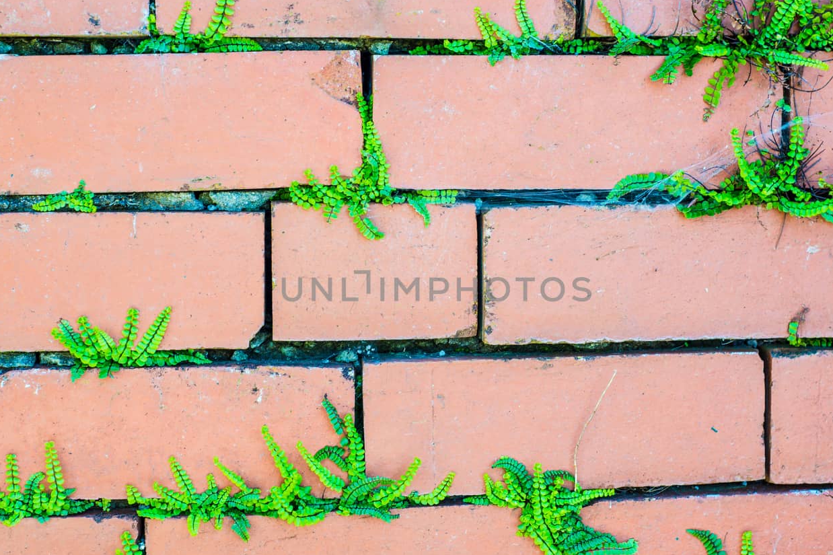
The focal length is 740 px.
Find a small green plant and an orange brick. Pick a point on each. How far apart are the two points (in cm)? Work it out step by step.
Small green plant: at (288, 489), depth ≈ 38.8 cm
Orange brick: at (143, 119), depth ≈ 38.3 cm
Offset in the image plane ≈ 20.5 cm
Depth offset = 38.8 - 38.3 = 0.5 cm
Distance = sqrt(offset in the image plane^2 + depth offset^2) = sqrt(20.5^2 + 0.5^2) = 20.5 cm
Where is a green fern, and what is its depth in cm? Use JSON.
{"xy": [755, 183], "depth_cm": 38.3}
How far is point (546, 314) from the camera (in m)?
0.40
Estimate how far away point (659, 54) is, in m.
0.39
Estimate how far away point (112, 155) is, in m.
0.38
